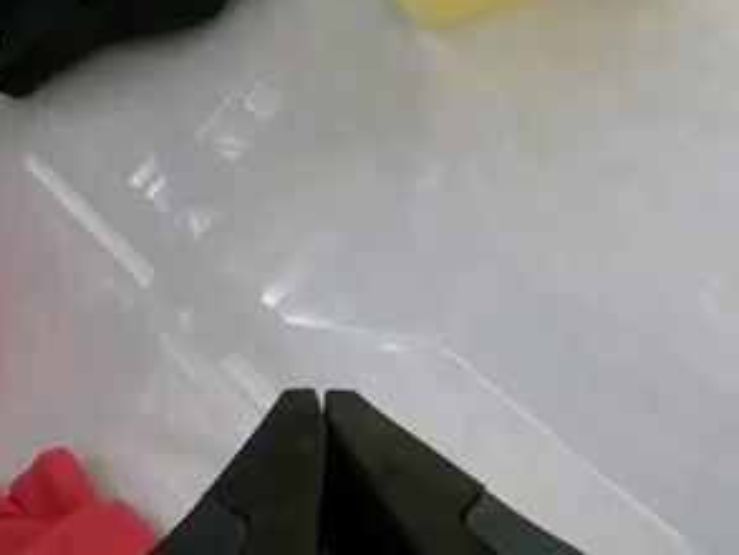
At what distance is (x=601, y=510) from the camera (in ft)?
1.039

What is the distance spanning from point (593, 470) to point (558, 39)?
196 millimetres

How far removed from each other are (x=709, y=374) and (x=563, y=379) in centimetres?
5.1

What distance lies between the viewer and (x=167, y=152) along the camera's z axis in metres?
0.462

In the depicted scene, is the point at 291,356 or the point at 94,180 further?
the point at 94,180

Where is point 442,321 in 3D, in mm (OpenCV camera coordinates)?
(30, 19, 365)

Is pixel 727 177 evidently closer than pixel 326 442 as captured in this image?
No

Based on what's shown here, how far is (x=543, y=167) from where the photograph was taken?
374 millimetres

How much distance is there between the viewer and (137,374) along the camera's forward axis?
415 millimetres

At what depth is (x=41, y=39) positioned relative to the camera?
49.6cm

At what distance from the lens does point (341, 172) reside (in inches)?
16.25

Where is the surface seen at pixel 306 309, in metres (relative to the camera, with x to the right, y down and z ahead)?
(-0.031, 0.015, 0.392)

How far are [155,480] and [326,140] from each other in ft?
0.629

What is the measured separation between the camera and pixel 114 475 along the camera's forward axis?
0.398m

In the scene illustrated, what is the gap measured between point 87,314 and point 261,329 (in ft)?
0.375

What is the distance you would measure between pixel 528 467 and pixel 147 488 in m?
0.181

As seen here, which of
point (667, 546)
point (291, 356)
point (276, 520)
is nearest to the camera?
point (276, 520)

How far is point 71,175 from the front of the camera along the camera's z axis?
48.6cm

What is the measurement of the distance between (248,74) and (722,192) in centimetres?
25.0

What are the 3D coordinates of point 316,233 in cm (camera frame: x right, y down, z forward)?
(-2.7, -2.2, 40.5)

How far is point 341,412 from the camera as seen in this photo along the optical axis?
0.320 feet

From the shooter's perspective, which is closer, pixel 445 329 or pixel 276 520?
pixel 276 520

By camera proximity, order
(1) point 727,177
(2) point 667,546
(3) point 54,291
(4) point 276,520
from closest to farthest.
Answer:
(4) point 276,520 → (2) point 667,546 → (1) point 727,177 → (3) point 54,291
